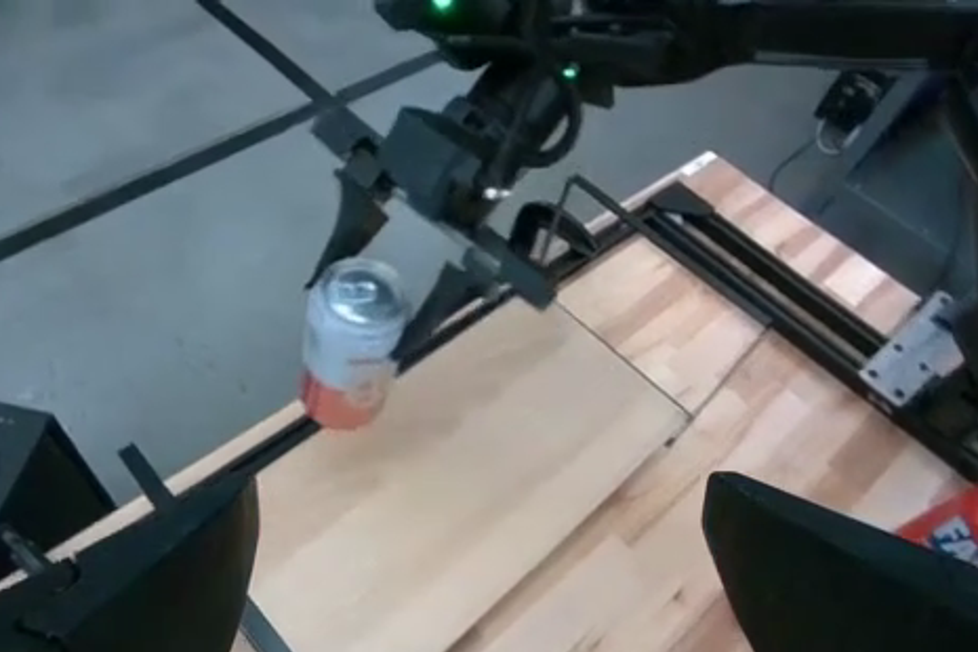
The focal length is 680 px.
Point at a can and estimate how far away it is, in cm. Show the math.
Position in the image: (356, 297)
Edge pixels: (345, 427), (363, 260)
Span in the image = √((363 - 345)² + (427 - 260)²) = 168 px
Real span ≈ 11.5 cm
Distance = focal length × real span / span in the image = 680 × 11.5 / 168 = 46.5 cm
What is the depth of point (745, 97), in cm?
234.7
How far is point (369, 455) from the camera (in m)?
0.56
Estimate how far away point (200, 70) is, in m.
2.21
